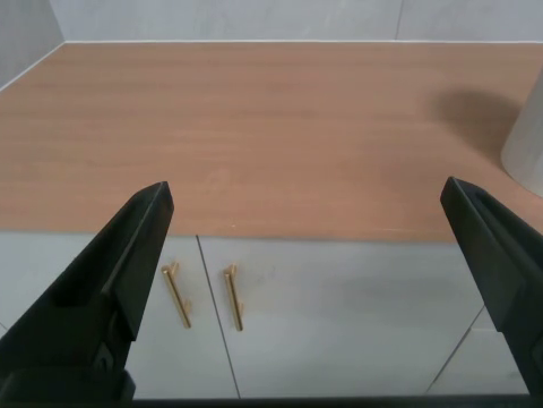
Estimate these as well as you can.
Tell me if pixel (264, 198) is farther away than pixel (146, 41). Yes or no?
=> no
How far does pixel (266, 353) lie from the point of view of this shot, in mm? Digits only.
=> 676
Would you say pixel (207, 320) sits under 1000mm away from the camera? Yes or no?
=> yes
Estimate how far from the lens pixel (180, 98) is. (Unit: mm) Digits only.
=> 641
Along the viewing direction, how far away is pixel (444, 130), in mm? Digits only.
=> 550
